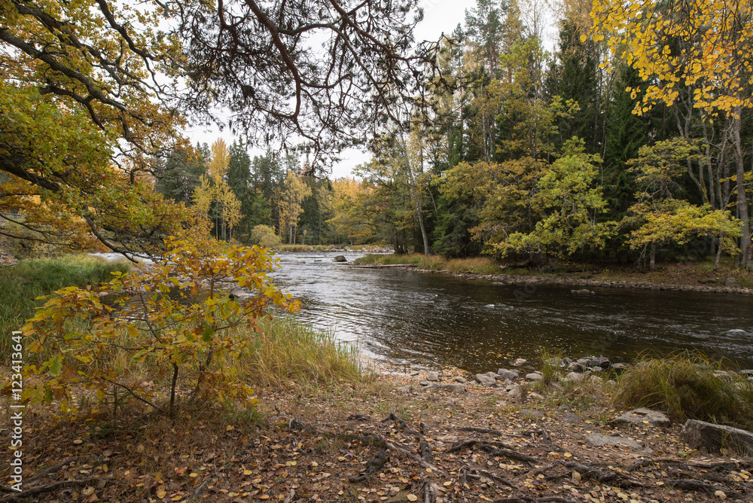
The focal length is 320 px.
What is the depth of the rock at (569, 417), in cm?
354.5
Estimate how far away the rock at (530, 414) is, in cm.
364.8
